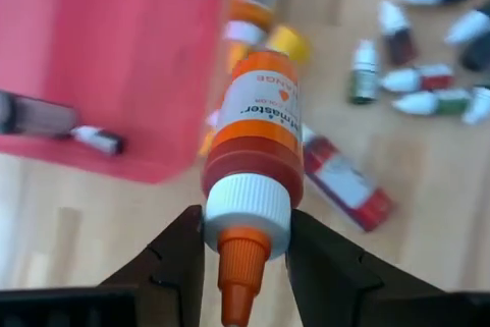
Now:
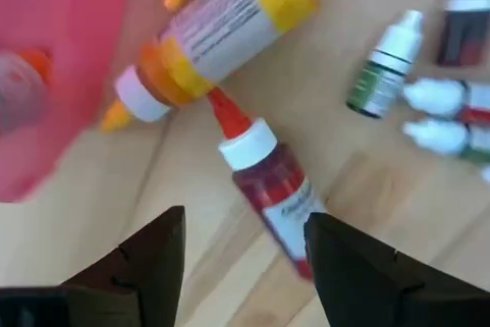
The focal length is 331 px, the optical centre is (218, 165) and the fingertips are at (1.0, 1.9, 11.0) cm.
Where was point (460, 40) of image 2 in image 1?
[400, 46]
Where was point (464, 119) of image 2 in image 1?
[427, 87]
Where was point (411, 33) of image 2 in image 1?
[369, 50]
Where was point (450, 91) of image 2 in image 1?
[409, 74]
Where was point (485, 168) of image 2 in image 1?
[462, 115]
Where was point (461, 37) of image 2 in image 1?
[399, 44]
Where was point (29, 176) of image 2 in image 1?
[165, 170]
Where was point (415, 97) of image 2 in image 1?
[389, 85]
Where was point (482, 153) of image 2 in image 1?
[452, 105]
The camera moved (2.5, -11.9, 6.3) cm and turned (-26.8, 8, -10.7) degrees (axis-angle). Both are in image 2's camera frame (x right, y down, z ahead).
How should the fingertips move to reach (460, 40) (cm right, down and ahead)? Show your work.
Same point in image 1: (400, 46)
Lens distortion: small
With the camera's turn undone = (400, 46) rotated by (26.8, -8, 10.7) degrees = (427, -114)
Disparity in y = -114 - 40 = -154 px
Pixels from centre = -114 - 165 = -279 px
Depth = (focal length · move down - pixels from centre · move ahead) / disparity = (331 · (-11.9) - (-279) · 6.3) / (-154) = (-3938.9 - (-1757.7)) / (-154) = -2181.2 / (-154) = 14.2 cm
Right of the camera ≈ 10.6 cm
Down from the camera ≈ -5.4 cm
Offset = (right, down, depth) - fingertips = (10.6, -5.4, 14.2) - (1.0, 1.9, 11.0) = (9.6, -7.3, 3.2) cm
Between the fingers? no
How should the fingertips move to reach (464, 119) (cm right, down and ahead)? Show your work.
Same point in image 1: (427, 87)
Lens distortion: small
With the camera's turn undone = (427, 87) rotated by (26.8, -8, 10.7) degrees = (431, -48)
Disparity in y = -48 - 119 = -167 px
Pixels from centre = -48 - 165 = -213 px
Depth = (focal length · move down - pixels from centre · move ahead) / disparity = (331 · (-11.9) - (-213) · 6.3) / (-167) = (-3938.9 - (-1341.9)) / (-167) = -2597 / (-167) = 15.6 cm
Right of the camera = (x - centre x) · depth / focal length = (464 - 218) · 15.6 / 331 = 11.6 cm
Down from the camera = (y - centre y) · depth / focal length = (119 - 165) · 15.6 / 331 = -2.2 cm
Offset = (right, down, depth) - fingertips = (11.6, -2.2, 15.6) - (1.0, 1.9, 11.0) = (10.6, -4.1, 4.6) cm
Between the fingers? no
